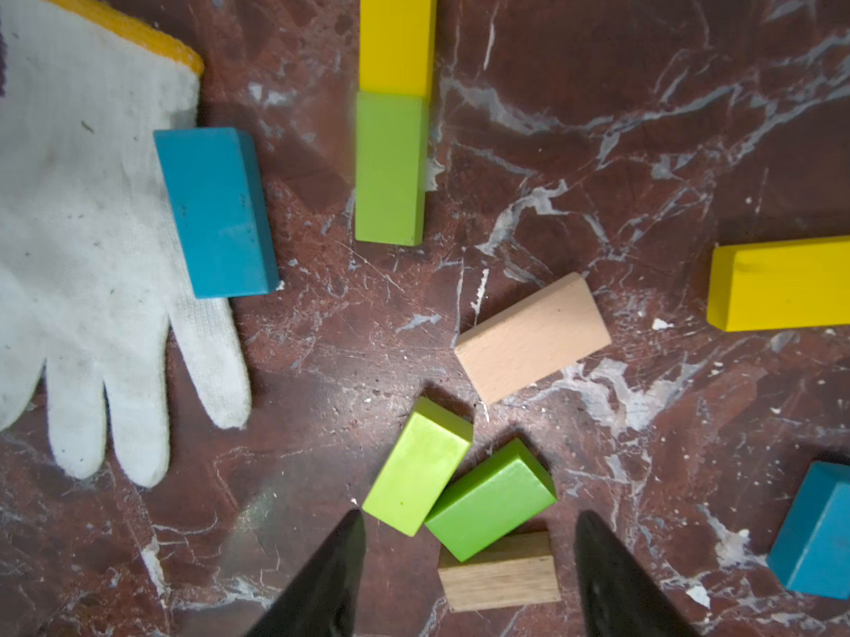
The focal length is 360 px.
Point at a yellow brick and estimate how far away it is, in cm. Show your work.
Position in the image: (397, 44)
Endpoints: (360, 48), (434, 49)
Apparent size = √((434 - 360)² + (49 - 48)²) = 74 px
True size ≈ 2.6 cm
Depth = focal length × true size / apparent size = 360 × 2.6 / 74 = 12.6 cm
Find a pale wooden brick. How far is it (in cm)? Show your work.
Position in the image: (533, 337)
Endpoints: (467, 376), (596, 304)
Apparent size = √((596 - 467)² + (376 - 304)²) = 148 px
True size ≈ 5.9 cm
Depth = focal length × true size / apparent size = 360 × 5.9 / 148 = 14.4 cm
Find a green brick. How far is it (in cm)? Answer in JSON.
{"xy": [391, 169], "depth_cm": 13.5}
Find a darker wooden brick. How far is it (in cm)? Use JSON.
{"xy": [501, 577], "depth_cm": 18.2}
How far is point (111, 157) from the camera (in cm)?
14.6
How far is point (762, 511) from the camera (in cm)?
17.8
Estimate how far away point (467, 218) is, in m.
0.15
